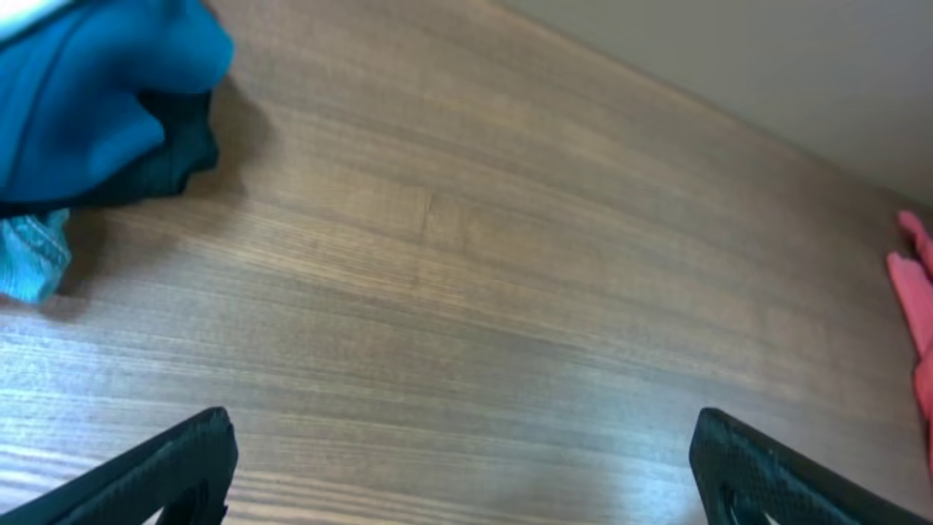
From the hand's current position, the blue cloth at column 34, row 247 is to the left.
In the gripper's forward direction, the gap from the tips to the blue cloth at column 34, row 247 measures 5.4in.
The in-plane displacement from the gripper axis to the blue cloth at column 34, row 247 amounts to 8.3in to the left and 0.8in down.
